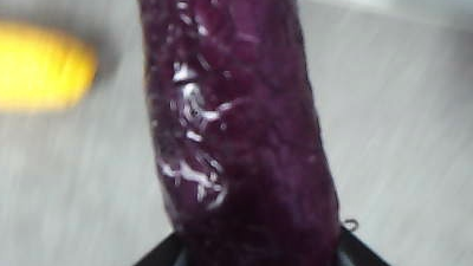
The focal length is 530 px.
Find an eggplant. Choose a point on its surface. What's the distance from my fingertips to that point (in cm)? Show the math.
Where the fingertips would meet: at (264, 238), depth ~ 13.4 cm
Eggplant: at (240, 160), depth ~ 10.2 cm
Forward = object depth - fingertip depth = 10.2 - 13.4 = -3.2 cm
Right of the fingertips ~ -0.5 cm
Down from the fingertips ~ -2.1 cm
Straight-line distance = sqrt(forward**2 + right**2 + down**2) = sqrt((-3.2)**2 + (-0.5)**2 + (-2.1)**2) = 3.9 cm
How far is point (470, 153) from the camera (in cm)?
23.7
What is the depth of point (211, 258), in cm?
10.9
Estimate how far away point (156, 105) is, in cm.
10.7
